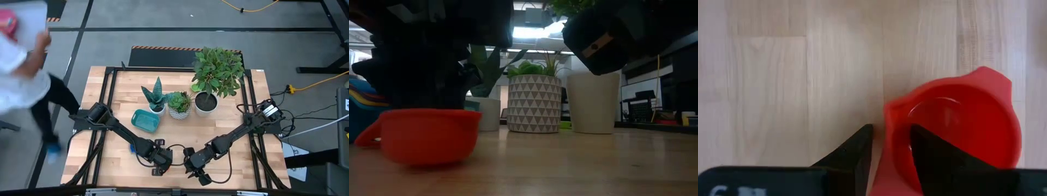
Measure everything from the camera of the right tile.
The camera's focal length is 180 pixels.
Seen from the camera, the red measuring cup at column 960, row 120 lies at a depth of 11 cm.
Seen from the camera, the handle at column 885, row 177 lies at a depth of 11 cm.
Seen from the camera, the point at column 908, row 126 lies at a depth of 11 cm.
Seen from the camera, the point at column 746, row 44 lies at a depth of 11 cm.
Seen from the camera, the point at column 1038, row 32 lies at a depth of 12 cm.
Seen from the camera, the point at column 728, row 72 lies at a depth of 11 cm.
